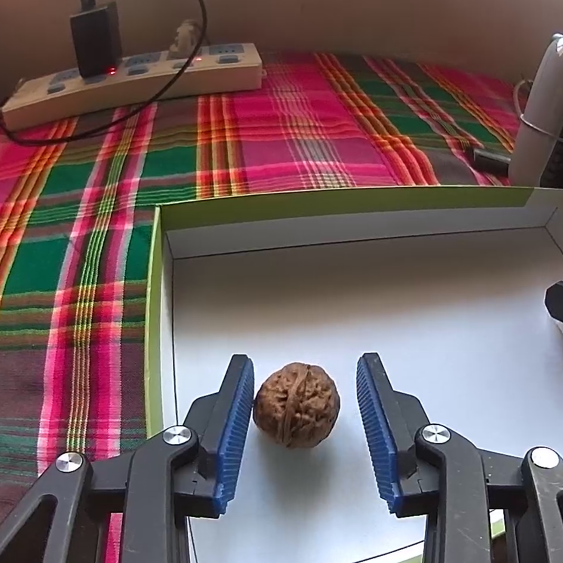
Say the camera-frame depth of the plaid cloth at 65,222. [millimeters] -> 182 millimeters
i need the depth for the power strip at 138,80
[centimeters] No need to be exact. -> 26 centimeters
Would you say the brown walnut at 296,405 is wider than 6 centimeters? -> no
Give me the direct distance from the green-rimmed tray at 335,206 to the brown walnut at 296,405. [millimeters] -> 92 millimeters
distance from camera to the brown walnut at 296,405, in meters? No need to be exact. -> 0.11 meters
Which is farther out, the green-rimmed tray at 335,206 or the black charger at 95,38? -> the black charger
